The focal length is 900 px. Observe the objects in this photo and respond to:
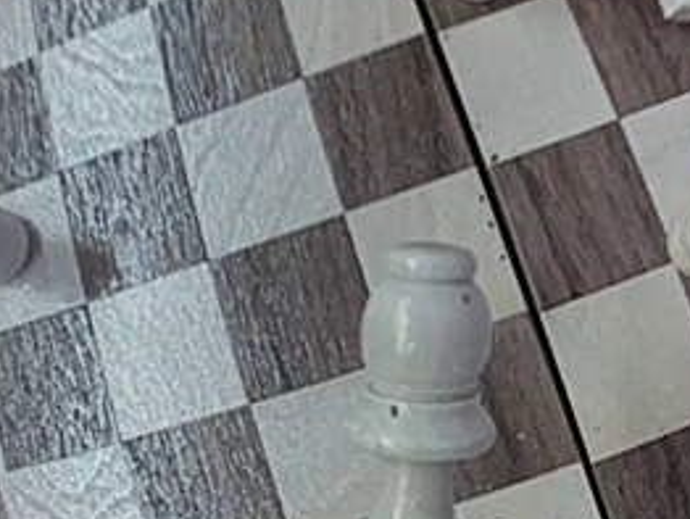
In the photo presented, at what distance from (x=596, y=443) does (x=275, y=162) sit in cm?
8.5

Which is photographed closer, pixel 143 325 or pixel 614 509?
pixel 614 509

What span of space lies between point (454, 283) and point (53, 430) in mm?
130

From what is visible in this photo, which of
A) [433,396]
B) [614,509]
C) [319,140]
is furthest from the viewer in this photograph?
[319,140]

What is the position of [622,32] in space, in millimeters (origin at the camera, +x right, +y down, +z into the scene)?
(57, -46, 174)

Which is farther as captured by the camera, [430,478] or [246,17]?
[246,17]

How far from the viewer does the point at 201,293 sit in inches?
7.23

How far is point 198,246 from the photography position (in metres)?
0.185

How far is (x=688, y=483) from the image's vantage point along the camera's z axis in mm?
159

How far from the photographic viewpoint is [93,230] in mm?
191

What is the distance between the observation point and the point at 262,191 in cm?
18.4

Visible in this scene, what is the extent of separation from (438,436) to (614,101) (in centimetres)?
11.0

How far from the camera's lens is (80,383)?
0.613ft

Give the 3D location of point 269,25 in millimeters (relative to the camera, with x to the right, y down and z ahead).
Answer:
(-17, -50, 189)

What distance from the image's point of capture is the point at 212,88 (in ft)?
0.624

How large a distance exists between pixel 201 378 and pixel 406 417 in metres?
0.103

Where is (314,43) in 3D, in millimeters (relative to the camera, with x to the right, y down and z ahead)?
(-7, -46, 187)

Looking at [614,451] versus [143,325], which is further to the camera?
[143,325]

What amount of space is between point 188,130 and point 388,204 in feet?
0.154

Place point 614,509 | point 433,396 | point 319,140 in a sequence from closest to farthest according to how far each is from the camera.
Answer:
point 433,396
point 614,509
point 319,140

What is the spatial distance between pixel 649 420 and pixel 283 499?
0.072m

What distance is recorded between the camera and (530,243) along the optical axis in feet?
0.562

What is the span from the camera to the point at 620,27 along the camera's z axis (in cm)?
17.4
